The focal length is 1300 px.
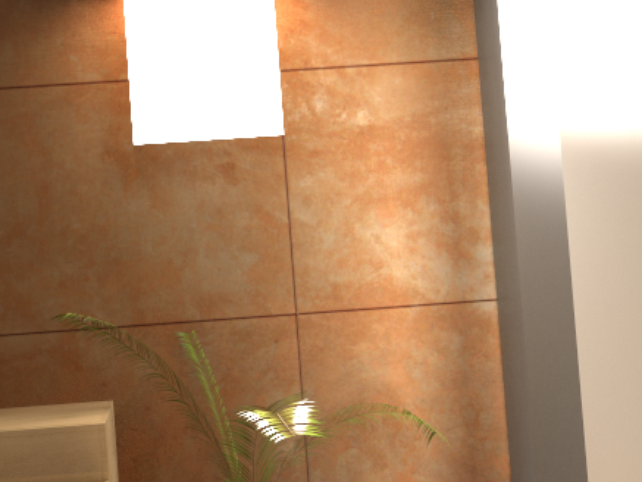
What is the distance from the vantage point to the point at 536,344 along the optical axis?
14.3 feet

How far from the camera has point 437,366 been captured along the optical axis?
5237 millimetres

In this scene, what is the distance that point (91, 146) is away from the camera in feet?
16.7

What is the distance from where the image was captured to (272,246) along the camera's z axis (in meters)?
5.17

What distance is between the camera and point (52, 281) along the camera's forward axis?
5.05 meters

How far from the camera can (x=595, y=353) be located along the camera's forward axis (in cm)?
352

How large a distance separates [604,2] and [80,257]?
8.24 ft

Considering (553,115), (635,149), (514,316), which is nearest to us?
(635,149)

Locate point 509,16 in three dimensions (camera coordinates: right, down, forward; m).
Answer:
(0.62, -0.75, 4.42)

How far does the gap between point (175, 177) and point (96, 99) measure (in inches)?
17.3

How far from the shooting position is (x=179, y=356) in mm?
5102

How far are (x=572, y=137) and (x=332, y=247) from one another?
5.79 ft

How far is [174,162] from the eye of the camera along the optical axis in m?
5.14

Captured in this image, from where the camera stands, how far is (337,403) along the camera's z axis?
5.18 meters

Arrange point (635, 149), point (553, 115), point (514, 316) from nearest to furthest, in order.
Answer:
point (635, 149) < point (553, 115) < point (514, 316)

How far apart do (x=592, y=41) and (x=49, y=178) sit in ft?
8.04

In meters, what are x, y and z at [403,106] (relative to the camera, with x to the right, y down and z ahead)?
(0.33, -0.54, 5.27)

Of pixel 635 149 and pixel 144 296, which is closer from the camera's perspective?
pixel 635 149

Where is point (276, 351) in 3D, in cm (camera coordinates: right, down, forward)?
(-18, 44, 515)

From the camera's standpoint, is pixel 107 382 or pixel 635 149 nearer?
pixel 635 149

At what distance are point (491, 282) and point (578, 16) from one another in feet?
6.42

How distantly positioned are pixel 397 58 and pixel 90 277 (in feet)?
4.94

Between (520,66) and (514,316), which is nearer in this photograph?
(520,66)
